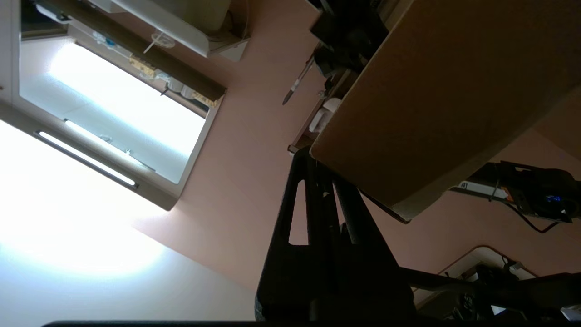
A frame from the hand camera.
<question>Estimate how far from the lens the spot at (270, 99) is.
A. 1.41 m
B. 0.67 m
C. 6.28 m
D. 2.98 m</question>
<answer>A.</answer>
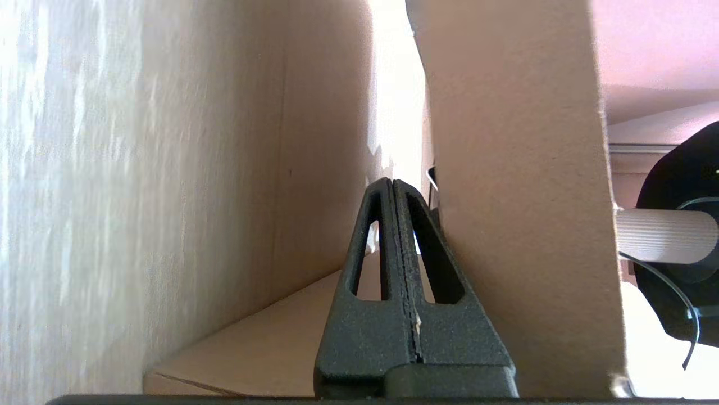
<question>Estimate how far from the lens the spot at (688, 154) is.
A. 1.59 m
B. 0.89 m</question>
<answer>B.</answer>
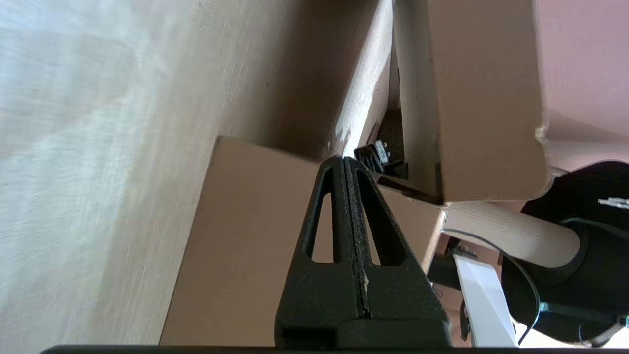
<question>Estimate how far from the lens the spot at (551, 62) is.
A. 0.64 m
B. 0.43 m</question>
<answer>A.</answer>
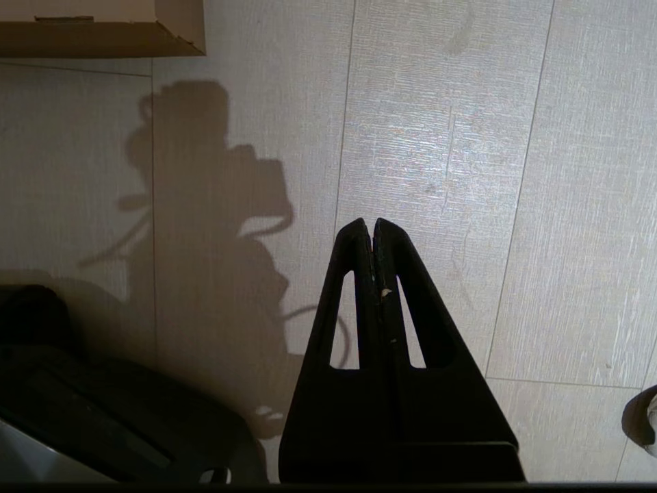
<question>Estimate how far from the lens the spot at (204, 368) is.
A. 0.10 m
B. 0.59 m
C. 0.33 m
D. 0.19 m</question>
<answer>B.</answer>
